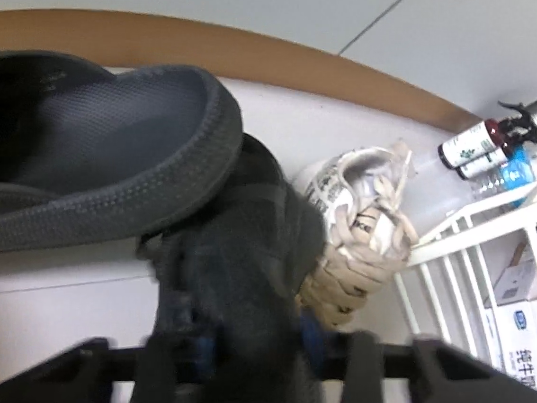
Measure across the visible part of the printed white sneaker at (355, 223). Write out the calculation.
True size ≈ 16.4 cm
Opposite edges: (352, 151), (360, 307)
Apparent size = √((360 - 352)² + (307 - 151)²) = 156 px
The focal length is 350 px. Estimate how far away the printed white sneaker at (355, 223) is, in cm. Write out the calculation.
Depth = focal length · true size / apparent size = 350 · 16.4 / 156 = 36.8 cm
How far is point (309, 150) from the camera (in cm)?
46.5
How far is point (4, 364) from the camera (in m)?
0.230
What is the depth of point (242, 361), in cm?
10.9
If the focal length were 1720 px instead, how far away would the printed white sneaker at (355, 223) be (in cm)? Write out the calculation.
Depth = focal length · true size / apparent size = 1720 · 16.4 / 156 = 180.8 cm
